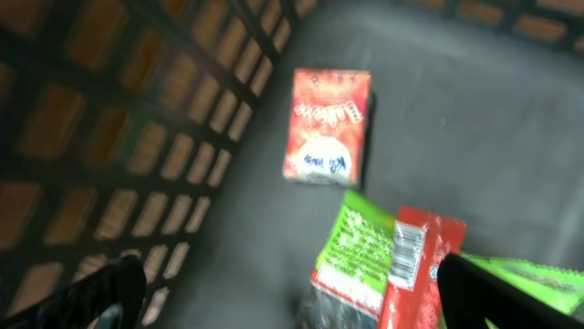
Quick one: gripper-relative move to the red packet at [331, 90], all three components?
2.7 centimeters right, 3.0 centimeters up and 12.9 centimeters forward
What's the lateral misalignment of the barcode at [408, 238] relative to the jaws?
6.4 centimeters right
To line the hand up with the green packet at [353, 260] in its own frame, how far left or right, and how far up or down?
3.9 centimeters right and 6.5 centimeters down
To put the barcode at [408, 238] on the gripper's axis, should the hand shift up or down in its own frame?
down
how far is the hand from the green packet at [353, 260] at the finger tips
10.4 centimeters
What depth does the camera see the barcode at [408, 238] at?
16.1 centimeters
